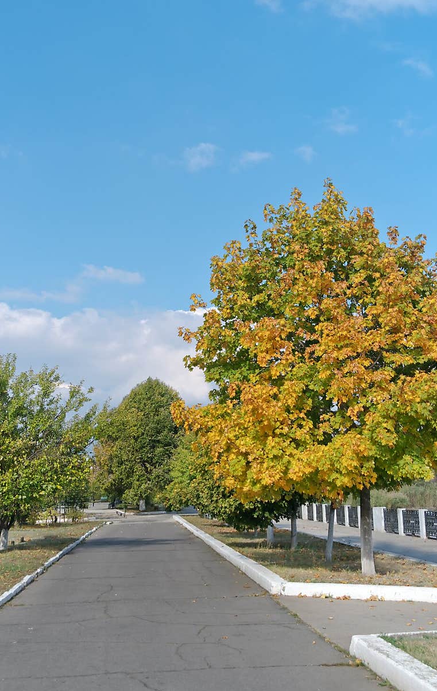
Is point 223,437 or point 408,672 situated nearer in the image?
point 408,672

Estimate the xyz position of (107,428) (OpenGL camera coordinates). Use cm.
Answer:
(-432, -324, -2610)

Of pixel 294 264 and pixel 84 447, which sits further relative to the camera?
pixel 84 447

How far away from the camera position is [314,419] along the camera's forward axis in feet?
47.4

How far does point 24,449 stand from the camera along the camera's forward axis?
2322 centimetres

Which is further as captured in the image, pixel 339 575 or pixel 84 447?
pixel 84 447

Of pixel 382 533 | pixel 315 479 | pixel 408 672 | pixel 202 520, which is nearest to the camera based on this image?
pixel 408 672

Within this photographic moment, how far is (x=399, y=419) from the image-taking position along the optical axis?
13070 mm

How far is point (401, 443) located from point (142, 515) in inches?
2095

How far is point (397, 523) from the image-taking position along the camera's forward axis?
3069cm

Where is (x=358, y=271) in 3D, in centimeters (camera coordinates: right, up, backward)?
(322, 170, -1535)

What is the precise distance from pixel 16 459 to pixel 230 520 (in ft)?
24.4

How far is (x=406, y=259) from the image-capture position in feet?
50.6

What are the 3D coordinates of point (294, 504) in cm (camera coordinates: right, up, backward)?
(231, -479, -2015)

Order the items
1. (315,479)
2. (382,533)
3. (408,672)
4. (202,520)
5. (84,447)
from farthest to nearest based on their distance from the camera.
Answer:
1. (202,520)
2. (382,533)
3. (84,447)
4. (315,479)
5. (408,672)

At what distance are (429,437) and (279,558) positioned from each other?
7000 mm

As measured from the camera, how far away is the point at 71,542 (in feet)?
90.0

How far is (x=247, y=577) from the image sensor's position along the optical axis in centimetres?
1543

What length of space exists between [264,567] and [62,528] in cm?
2689

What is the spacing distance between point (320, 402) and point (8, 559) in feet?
37.2

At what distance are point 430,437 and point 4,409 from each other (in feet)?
50.8

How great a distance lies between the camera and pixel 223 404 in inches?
622

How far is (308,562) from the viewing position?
17773 mm
